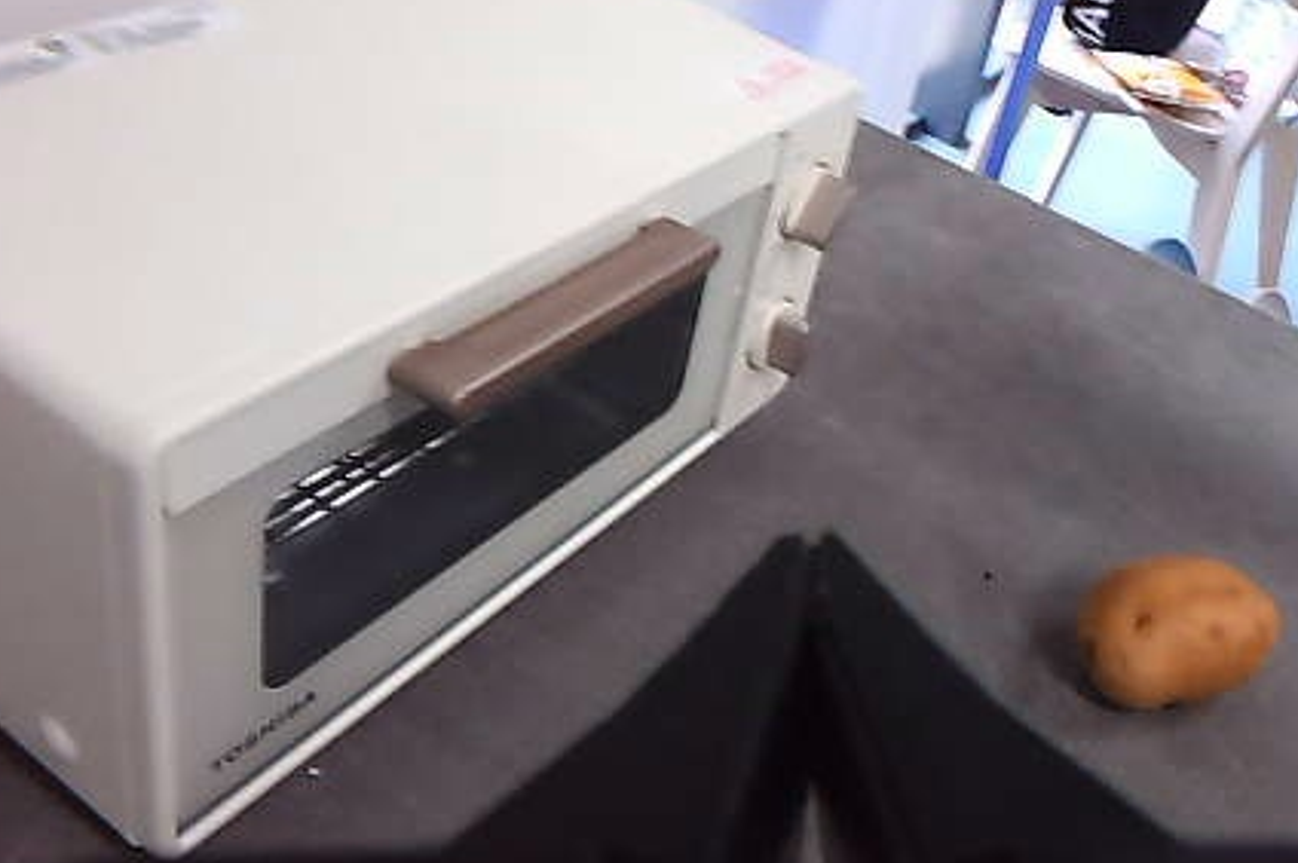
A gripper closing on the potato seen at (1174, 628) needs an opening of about 0.09 metres.
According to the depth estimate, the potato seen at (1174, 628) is 0.59 metres from the camera.
